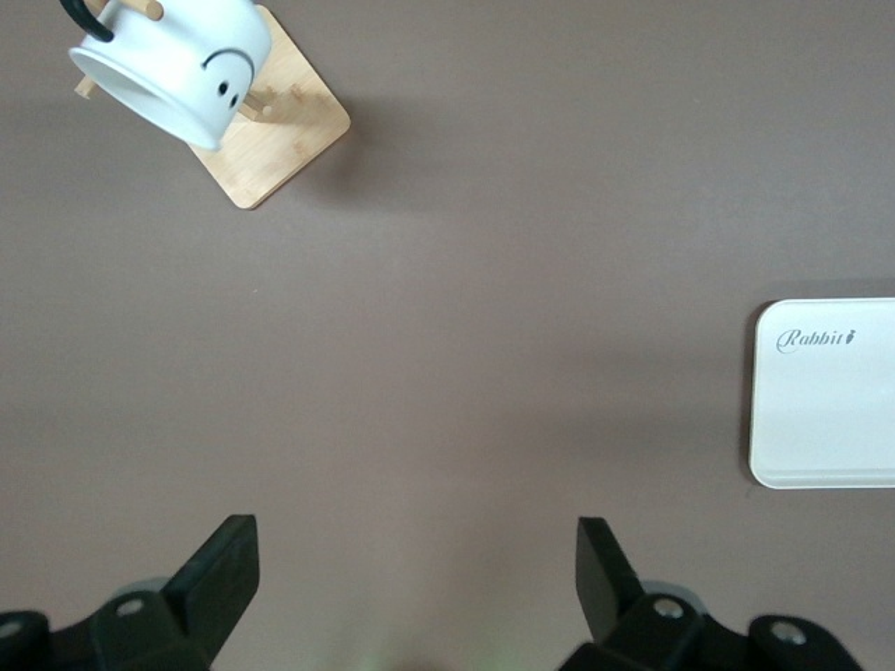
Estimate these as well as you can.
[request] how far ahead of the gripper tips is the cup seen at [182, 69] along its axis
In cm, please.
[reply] That'd be 17.6 cm.
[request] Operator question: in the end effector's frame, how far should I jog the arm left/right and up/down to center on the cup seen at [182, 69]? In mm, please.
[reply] It's 151 mm to the left and 210 mm up in the gripper's frame.
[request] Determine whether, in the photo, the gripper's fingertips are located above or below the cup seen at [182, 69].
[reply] The gripper's fingertips appear below the cup seen at [182, 69] in the photo.
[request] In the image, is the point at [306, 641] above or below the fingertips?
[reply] The point at [306, 641] appears below the fingertips in the image.
